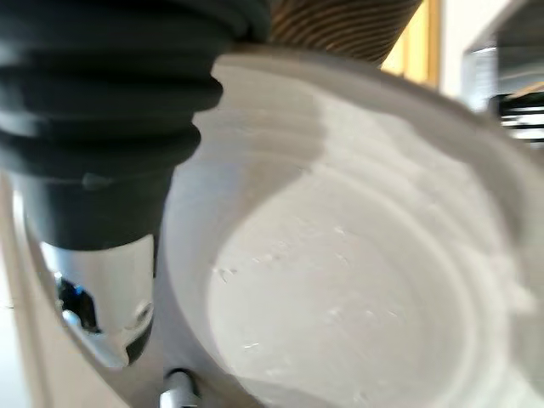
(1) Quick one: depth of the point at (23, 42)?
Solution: ~2.1 in.
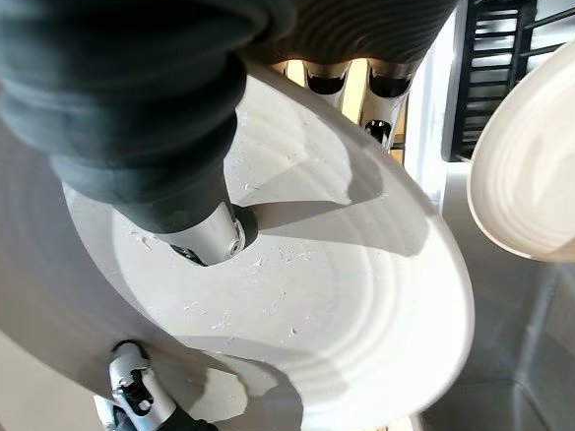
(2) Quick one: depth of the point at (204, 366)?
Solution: ~7.5 in.
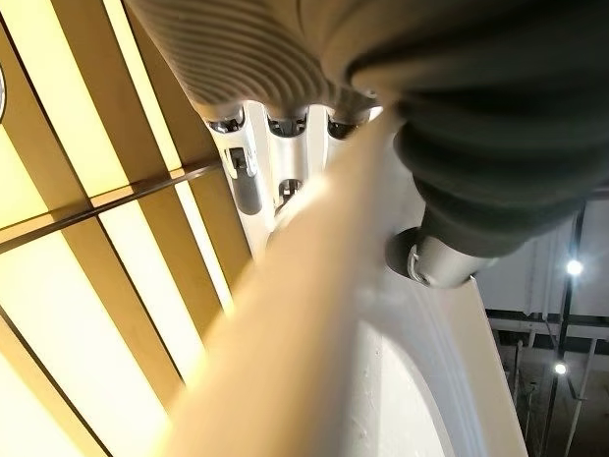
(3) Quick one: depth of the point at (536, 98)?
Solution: ~2.0 in.
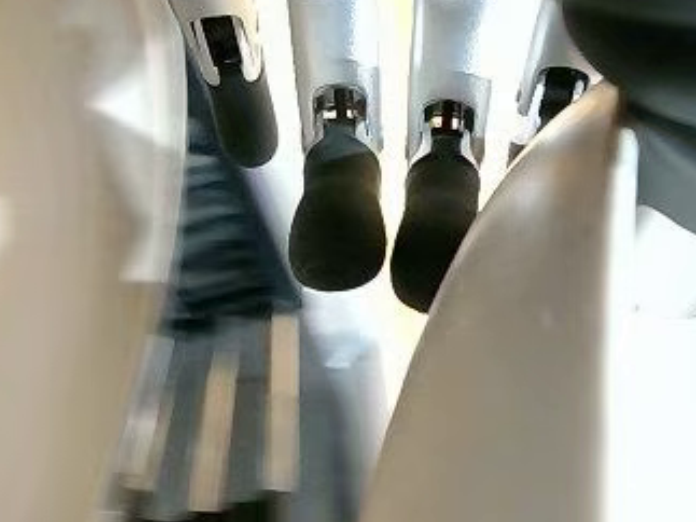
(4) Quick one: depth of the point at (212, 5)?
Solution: ~4.9 in.
